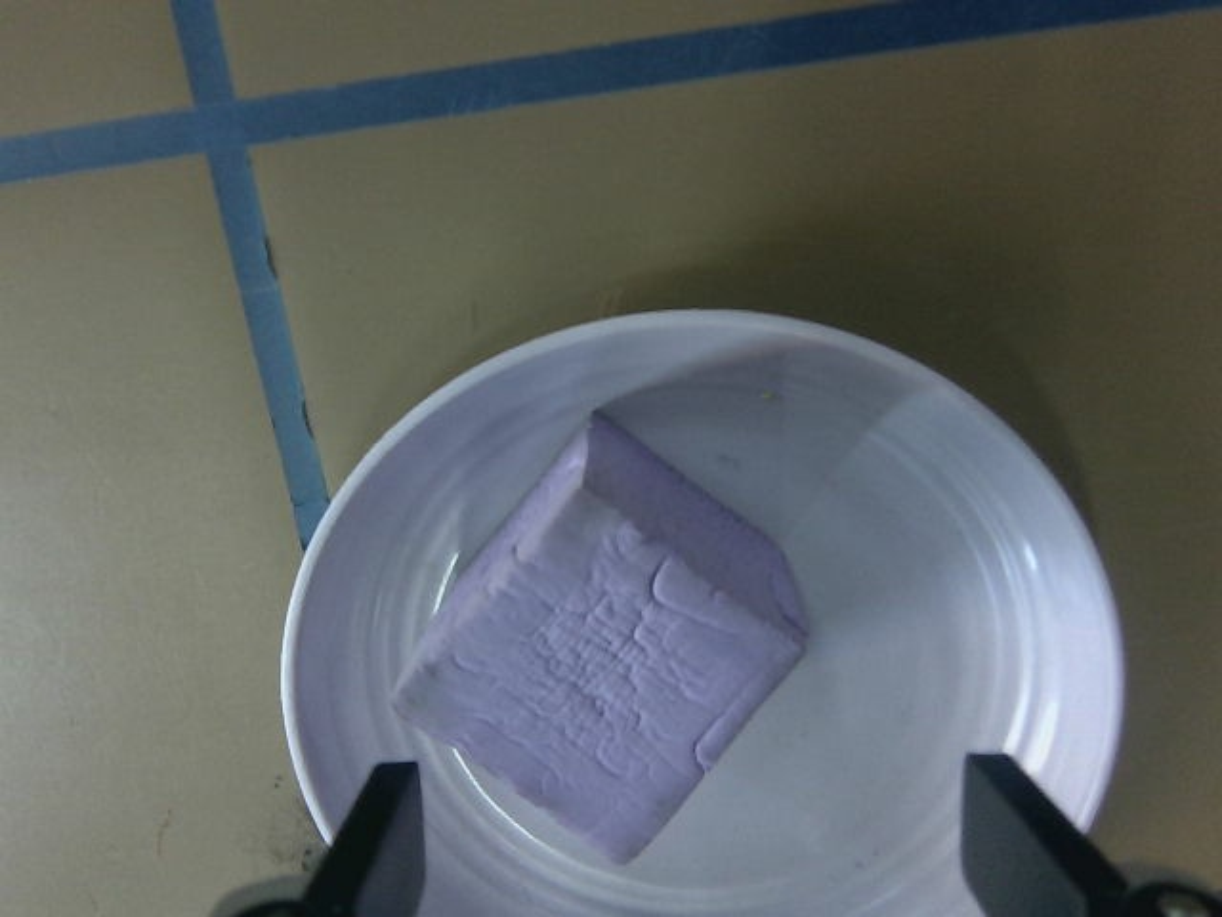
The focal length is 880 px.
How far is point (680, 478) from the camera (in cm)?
21.5
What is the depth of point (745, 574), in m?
0.191
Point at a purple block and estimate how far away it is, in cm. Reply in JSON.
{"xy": [602, 661], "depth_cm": 17.7}
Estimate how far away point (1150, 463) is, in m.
0.217
